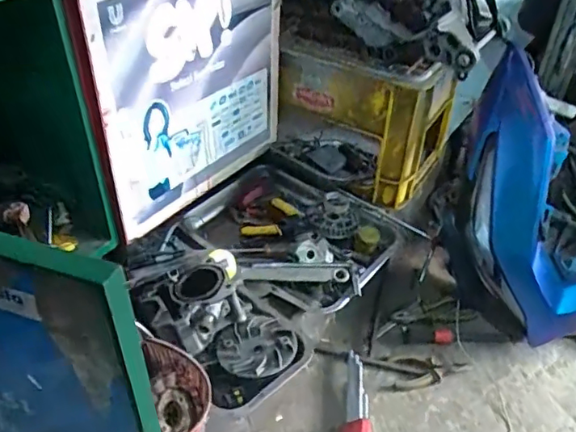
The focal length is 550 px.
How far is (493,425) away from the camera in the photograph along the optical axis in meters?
0.849

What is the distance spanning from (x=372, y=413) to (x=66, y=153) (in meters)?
0.613

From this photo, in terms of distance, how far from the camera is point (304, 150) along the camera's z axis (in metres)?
1.109

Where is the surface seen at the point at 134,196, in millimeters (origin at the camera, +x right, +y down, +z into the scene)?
(-230, -29, 827)

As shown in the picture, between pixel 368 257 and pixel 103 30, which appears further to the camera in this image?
pixel 368 257

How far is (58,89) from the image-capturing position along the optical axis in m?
0.705

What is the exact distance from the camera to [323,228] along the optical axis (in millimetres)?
949

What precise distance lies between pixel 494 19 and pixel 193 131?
1.864 ft

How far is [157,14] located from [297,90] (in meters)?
0.350

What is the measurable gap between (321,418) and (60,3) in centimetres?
66.4

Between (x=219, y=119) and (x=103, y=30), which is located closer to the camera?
(x=103, y=30)

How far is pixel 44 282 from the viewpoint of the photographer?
0.289 meters

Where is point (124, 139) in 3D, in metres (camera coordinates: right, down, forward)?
(-0.229, -0.108, 0.775)

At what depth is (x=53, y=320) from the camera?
31.0 cm

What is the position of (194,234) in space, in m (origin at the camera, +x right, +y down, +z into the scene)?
(-0.163, 0.033, 0.959)

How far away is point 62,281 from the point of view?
28.3 cm

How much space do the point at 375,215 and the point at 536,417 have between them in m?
0.428

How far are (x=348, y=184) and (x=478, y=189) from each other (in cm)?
24.3

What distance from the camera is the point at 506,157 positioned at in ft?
3.053

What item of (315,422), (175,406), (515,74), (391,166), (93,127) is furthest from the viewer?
(391,166)

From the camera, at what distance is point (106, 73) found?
69.2 cm

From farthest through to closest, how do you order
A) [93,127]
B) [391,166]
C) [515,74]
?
[391,166] > [515,74] > [93,127]

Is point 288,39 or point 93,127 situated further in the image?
point 288,39
